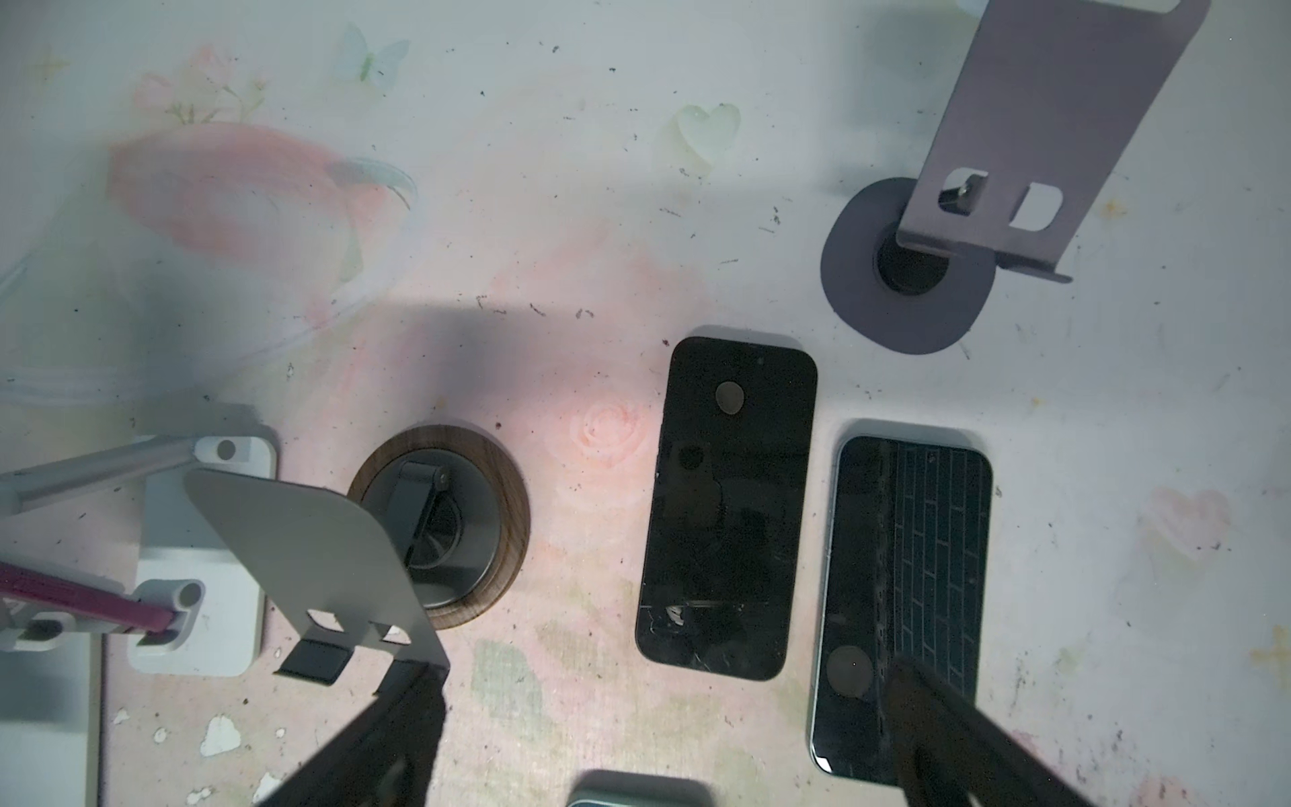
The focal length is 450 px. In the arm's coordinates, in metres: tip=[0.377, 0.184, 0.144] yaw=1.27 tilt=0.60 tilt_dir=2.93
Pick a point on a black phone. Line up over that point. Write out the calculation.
Black phone: at (719, 569)
Spot straight below the gripper: (668, 568)
Offset right in the image ~ 0.025 m
Offset up in the image ~ 0.000 m
Image right, in the arm's axes = (cos(yaw), sin(yaw)) = (cos(1.27), sin(1.27)) = (0.296, 0.955)
Image up, in the arm's axes = (-sin(yaw), cos(yaw)) = (-0.955, 0.296)
Move = offset right * image right + offset up * image up = 0.025 * (0.296, 0.955) + 0.000 * (-0.955, 0.296) = (0.007, 0.024) m
New position = tip + move = (0.377, 0.184) + (0.007, 0.024) = (0.384, 0.208) m
Distance to move = sqrt(0.007**2 + 0.024**2) = 0.025 m
Lined up before the move (within 0.02 m)? 0.025 >= 0.02, so no
